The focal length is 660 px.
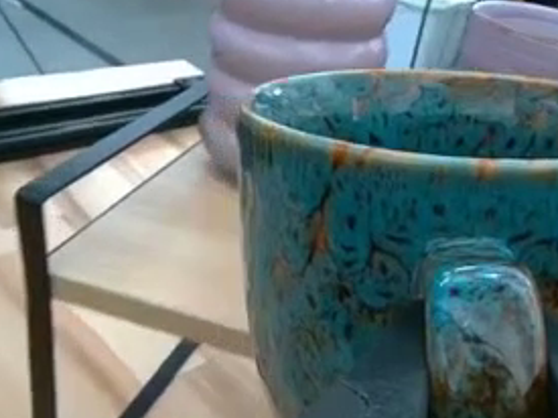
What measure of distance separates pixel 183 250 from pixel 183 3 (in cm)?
433.2

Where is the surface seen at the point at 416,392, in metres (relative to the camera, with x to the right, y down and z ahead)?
(0.015, 0.020, 0.071)

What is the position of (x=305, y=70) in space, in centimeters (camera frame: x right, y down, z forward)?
(1.3, -6.4, 30.5)

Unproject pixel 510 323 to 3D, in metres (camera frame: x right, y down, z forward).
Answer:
(0.028, 0.014, 0.076)

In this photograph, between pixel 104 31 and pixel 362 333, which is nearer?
pixel 362 333

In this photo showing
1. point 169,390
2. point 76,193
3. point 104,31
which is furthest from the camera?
point 104,31

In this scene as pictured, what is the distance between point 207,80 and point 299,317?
0.763ft

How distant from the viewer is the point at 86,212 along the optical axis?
586mm

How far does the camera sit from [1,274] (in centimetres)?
50.6

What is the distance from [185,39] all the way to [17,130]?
324.6 cm

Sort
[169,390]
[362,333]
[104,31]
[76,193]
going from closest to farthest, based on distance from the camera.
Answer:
[362,333]
[169,390]
[76,193]
[104,31]

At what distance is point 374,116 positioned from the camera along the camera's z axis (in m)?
0.176

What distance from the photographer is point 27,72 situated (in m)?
3.184

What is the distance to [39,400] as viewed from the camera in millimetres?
298

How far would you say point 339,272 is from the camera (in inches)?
4.35

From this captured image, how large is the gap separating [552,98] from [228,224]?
0.584 feet

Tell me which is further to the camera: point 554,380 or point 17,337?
point 17,337

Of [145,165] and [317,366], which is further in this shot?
[145,165]

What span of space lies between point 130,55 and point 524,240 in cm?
353.6

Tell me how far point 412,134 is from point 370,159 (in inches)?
3.23

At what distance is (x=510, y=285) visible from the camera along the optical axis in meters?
0.077

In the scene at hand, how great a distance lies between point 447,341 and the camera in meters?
0.077

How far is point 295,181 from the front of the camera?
11.2cm
